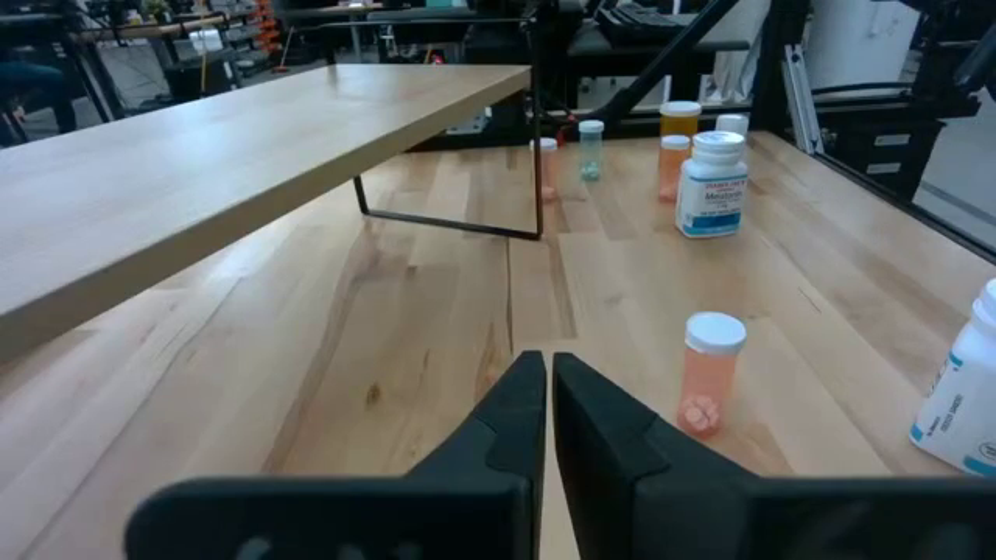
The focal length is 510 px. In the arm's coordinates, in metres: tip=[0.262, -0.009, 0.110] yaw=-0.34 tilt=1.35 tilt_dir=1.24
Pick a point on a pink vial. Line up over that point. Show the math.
Pink vial: pixel (713, 329)
Spot straight below the gripper: below the picture
Offset right in the picture ≈ 0.094 m
Offset up in the picture ≈ 0.127 m
Picture right, in the arm's axes = (cos(yaw), sin(yaw)) = (cos(-0.34), sin(-0.34)) = (0.943, -0.333)
Picture up, in the arm's axes = (-sin(yaw), cos(yaw)) = (0.333, 0.943)
Move = offset right × picture right + offset up × picture up = 0.094 × (0.943, -0.333) + 0.127 × (0.333, 0.943) = (0.131, 0.088) m
New position = tip + move = (0.262, -0.009) + (0.131, 0.088) = (0.393, 0.079) m
Length of the move = √(0.131² + 0.088²) = 0.158 m
Lined up to begin with (within 0.02 m)? 0.158 ≥ 0.02, so no
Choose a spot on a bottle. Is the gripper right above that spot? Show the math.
Bottle: pixel (713, 171)
Spot straight below the gripper: below the picture
Offset right in the picture ≈ 0.174 m
Offset up in the picture ≈ 0.353 m
Picture right, in the arm's axes = (cos(yaw), sin(yaw)) = (cos(-0.34), sin(-0.34)) = (0.943, -0.333)
Picture up, in the arm's axes = (-sin(yaw), cos(yaw)) = (0.333, 0.943)
Move = offset right × picture right + offset up × picture up = 0.174 × (0.943, -0.333) + 0.353 × (0.333, 0.943) = (0.282, 0.275) m
New position = tip + move = (0.262, -0.009) + (0.282, 0.275) = (0.544, 0.266) m
Length of the move = √(0.282² + 0.275²) = 0.394 m
Lined up (within 0.02 m)? 0.394 ≥ 0.02, so no
